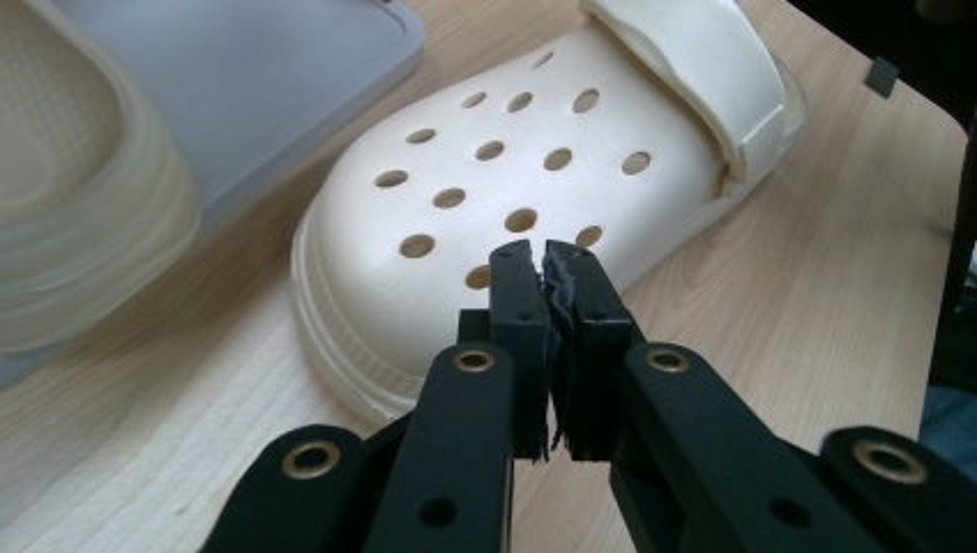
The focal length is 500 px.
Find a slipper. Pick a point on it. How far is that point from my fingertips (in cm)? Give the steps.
Where the fingertips would meet: at (533, 285), depth ≈ 11.2 cm
Slipper: at (595, 146), depth ≈ 15.8 cm
Forward = object depth − fingertip depth = 15.8 − 11.2 = 4.6 cm
Right of the fingertips ≈ 2.4 cm
Down from the fingertips ≈ -4.3 cm
Straight-line distance = √(forward² + right² + down²) = √(4.6² + 2.4² + (-4.3)²) = 6.7 cm
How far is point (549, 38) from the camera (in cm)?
29.1
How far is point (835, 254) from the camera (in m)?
0.272
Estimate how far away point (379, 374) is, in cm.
13.6
